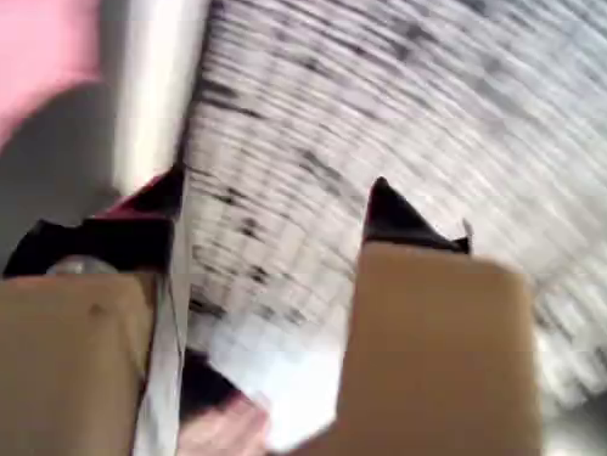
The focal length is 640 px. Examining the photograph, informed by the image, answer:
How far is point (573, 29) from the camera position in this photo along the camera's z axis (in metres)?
0.594

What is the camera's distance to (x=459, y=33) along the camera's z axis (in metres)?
0.633

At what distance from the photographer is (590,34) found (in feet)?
1.940

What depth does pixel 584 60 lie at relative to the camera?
0.608m

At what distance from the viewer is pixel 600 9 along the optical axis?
0.575m
